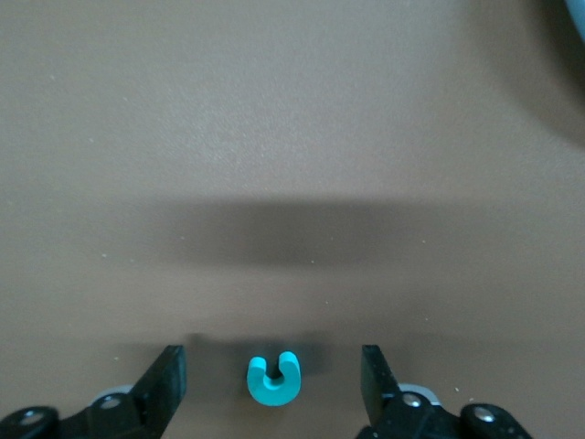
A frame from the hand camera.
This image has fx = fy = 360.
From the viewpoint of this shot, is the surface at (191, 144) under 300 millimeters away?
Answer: yes
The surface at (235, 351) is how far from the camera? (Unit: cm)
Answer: 16.9 centimeters
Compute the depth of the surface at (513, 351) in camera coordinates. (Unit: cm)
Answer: 17.3 centimeters
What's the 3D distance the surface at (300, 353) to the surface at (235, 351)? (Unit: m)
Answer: 0.031 meters
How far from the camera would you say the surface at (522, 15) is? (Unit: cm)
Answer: 15.5 centimeters
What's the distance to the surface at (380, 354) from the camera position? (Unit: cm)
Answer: 14.2 centimeters
